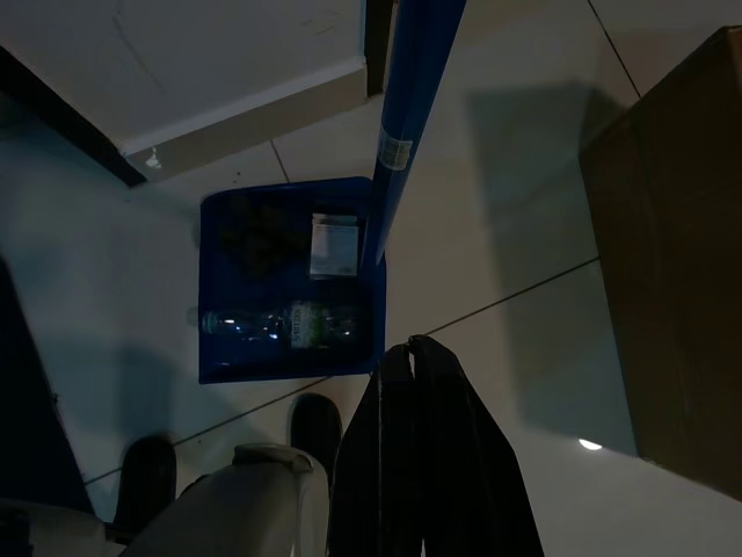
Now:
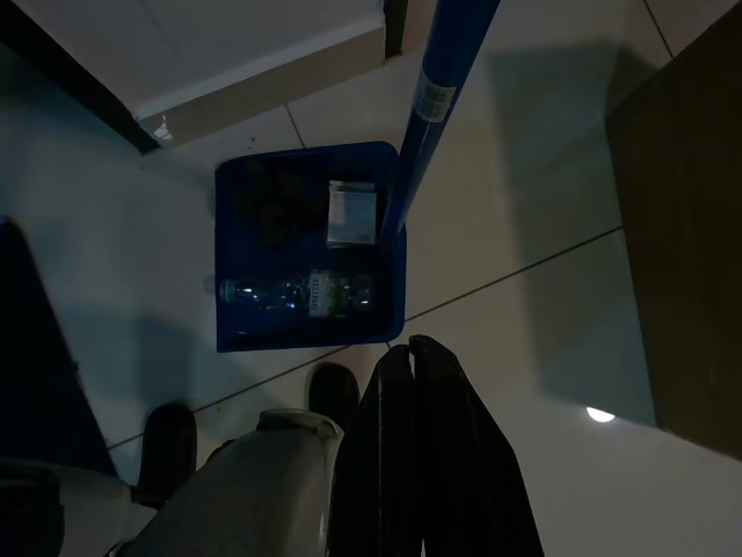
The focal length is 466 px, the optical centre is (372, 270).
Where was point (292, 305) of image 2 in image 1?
[275, 336]
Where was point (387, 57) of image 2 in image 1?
[369, 95]
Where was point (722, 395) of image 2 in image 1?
[697, 424]
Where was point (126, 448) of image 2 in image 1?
[104, 483]
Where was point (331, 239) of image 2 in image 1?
[313, 271]
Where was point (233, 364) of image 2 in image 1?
[215, 396]
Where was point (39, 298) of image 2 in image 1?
[21, 330]
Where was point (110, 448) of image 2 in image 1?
[87, 483]
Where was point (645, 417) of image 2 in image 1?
[626, 446]
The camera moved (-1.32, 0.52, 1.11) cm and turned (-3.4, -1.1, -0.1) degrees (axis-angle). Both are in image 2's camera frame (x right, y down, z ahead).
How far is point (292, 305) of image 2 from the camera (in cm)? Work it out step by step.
In image 1: (275, 336)
Lens distortion: small
With the camera's turn undone = (275, 336) rotated by (3.4, 1.1, 0.1) degrees = (285, 308)
Parallax in x = 285 - 292 = -7 px, too small to triangulate
Depth ≈ 62.5 cm
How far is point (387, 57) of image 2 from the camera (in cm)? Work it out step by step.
In image 1: (369, 95)
Lens distortion: small
With the camera's turn undone = (369, 95) rotated by (3.4, 1.1, 0.1) degrees = (378, 63)
Parallax in x = 378 - 387 = -9 px, too small to triangulate
Depth ≈ 68.9 cm
